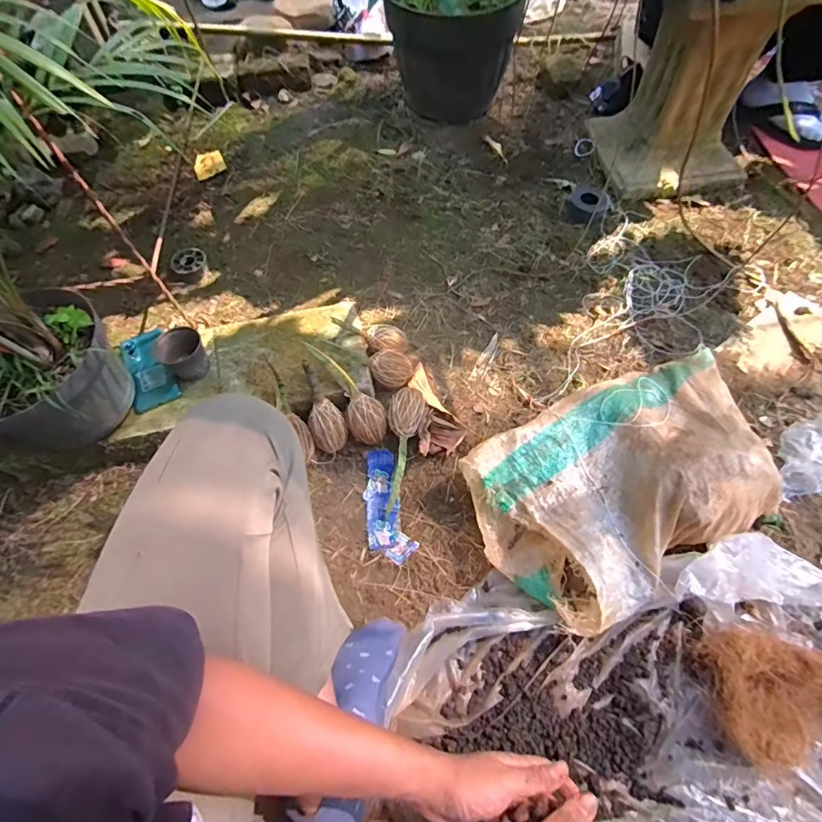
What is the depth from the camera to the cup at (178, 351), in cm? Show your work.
Opposite edges: (183, 326), (183, 382)
Physical size across the line of sight ≈ 9.2 cm
Apparent size = 382 - 326 = 56 px
Focal length ≈ 450 px
Depth = focal length · physical size / apparent size = 450 · 9.2 / 56 = 73.9 cm
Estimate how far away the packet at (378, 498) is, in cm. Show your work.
Opposite edges: (368, 450), (400, 566)
Physical size across the line of sight ≈ 18.8 cm
Apparent size = √((400 - 368)² + (566 - 450)²) = 120 px
Depth = focal length · physical size / apparent size = 450 · 18.8 / 120 = 70.5 cm
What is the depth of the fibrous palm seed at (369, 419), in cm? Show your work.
Opposite edges: (364, 393), (364, 445)
Physical size across the line of sight ≈ 8.6 cm
Apparent size = 445 - 393 = 52 px
Depth = focal length · physical size / apparent size = 450 · 8.6 / 52 = 74.4 cm
